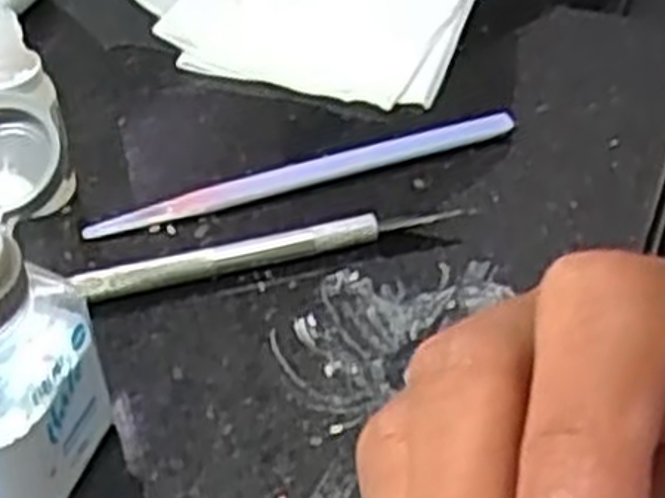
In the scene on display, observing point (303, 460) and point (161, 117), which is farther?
point (161, 117)

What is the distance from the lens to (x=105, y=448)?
0.908 feet

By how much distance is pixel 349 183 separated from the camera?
34.9 cm

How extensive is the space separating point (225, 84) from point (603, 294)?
0.260 metres

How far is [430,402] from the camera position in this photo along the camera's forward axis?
0.161 metres

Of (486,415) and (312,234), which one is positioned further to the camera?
(312,234)

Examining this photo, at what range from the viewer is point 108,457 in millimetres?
275

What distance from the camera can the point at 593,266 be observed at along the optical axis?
0.509 feet

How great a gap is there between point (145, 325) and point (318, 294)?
49 millimetres

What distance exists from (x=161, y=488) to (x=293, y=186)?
112 millimetres

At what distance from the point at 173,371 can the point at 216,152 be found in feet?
0.307

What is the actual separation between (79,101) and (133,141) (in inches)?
1.24

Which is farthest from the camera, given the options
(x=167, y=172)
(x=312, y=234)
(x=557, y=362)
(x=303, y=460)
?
(x=167, y=172)

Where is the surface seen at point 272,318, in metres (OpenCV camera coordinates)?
(-0.017, 0.019, 0.309)

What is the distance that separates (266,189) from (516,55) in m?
0.113

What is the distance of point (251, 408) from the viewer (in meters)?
0.286

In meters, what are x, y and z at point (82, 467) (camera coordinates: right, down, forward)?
(-0.060, 0.052, 0.266)

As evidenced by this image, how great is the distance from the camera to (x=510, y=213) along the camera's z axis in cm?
33.8

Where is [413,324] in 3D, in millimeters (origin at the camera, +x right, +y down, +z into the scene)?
(22, 20, 307)

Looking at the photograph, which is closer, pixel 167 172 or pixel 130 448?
pixel 130 448

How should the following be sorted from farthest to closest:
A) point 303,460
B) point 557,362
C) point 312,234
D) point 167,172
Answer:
1. point 167,172
2. point 312,234
3. point 303,460
4. point 557,362

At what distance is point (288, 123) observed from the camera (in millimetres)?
373

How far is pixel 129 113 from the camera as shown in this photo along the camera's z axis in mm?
381
